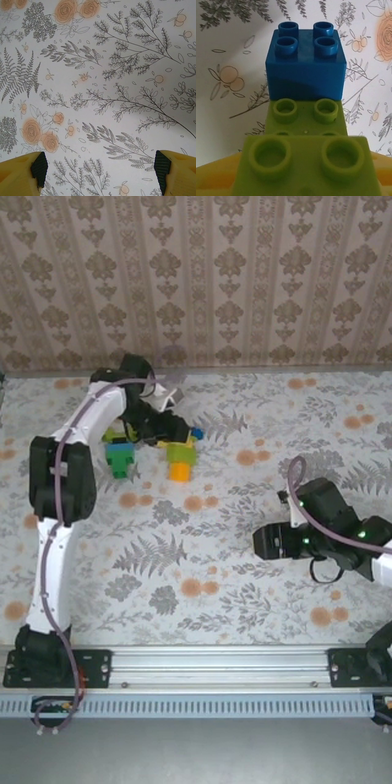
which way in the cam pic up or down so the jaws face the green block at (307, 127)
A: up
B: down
A
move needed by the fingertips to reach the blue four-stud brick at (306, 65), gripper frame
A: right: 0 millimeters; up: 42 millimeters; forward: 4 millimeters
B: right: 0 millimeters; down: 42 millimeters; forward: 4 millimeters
A
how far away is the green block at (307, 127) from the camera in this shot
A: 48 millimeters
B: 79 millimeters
B
